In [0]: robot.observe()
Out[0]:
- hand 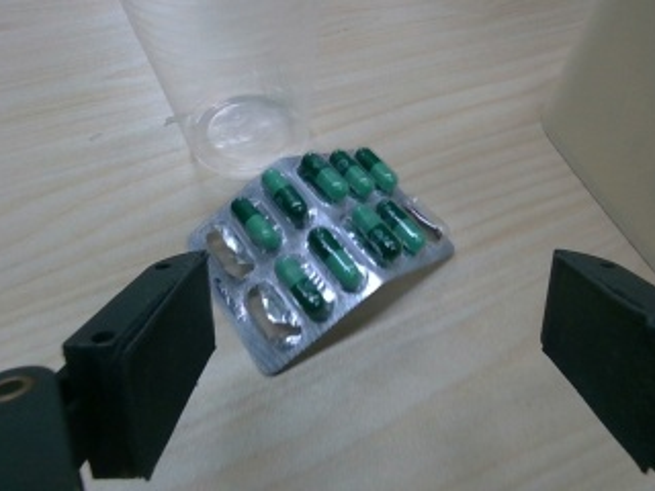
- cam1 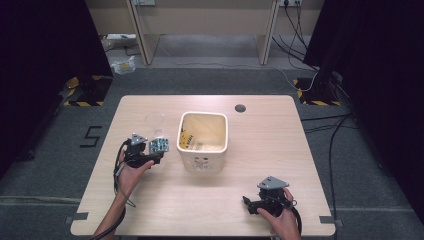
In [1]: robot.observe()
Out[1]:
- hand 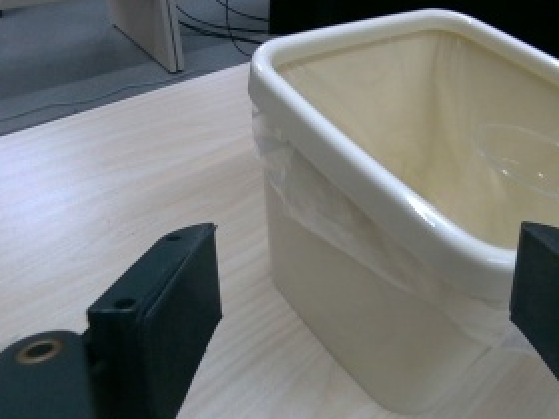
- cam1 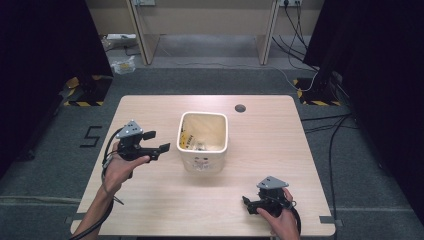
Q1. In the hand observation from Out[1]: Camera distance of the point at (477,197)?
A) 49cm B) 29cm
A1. B)

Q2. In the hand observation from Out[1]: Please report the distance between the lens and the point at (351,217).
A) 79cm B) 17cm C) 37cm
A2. B)

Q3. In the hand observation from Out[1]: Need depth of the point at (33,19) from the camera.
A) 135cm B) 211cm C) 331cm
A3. B)

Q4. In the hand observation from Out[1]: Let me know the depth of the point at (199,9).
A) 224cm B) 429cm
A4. A)

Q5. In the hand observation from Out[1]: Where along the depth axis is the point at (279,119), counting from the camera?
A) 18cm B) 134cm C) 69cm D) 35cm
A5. A)

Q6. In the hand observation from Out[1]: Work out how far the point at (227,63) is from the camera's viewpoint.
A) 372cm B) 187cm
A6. B)

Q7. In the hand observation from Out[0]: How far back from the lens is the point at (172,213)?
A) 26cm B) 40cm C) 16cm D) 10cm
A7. C)

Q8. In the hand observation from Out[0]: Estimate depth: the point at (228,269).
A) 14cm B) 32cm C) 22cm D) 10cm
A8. A)

